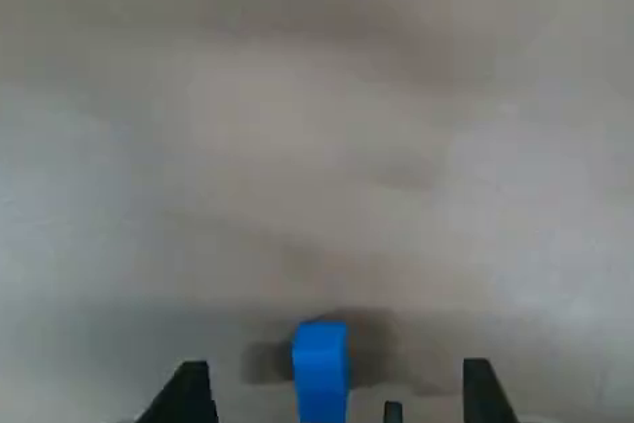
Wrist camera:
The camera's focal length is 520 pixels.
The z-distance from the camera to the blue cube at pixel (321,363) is 197 mm.
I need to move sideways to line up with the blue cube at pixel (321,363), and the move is 10 mm left.
